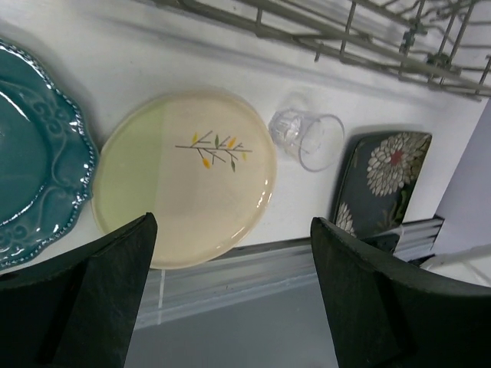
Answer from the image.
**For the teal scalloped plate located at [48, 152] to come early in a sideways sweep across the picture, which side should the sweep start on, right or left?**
left

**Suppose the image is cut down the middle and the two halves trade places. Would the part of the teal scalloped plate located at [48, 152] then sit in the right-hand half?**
yes

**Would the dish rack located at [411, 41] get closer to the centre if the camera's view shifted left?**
no

